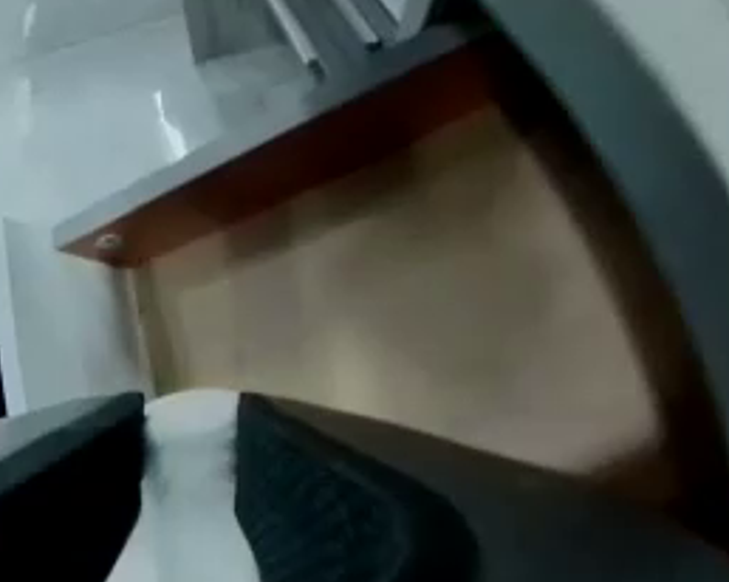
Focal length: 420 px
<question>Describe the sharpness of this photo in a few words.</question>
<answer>Soft and blurry</answer>
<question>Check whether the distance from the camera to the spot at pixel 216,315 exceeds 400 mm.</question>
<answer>nope</answer>
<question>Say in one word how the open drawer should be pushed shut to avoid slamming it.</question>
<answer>Gently</answer>
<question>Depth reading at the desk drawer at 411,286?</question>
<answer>About 190 mm from the camera.</answer>
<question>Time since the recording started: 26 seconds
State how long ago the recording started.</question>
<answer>The recording started 26 seconds ago.</answer>
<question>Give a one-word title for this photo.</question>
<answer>Drawer</answer>
